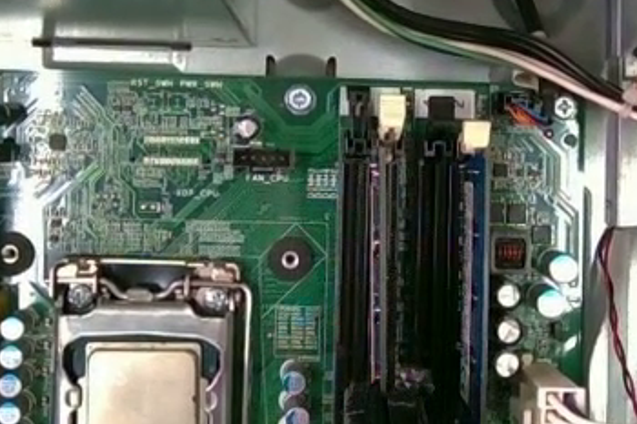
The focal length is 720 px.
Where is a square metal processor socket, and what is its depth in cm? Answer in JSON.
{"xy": [142, 421], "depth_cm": 18.7}
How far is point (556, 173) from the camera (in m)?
0.20
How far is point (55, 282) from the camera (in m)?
0.19
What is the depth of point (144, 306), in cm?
18.9
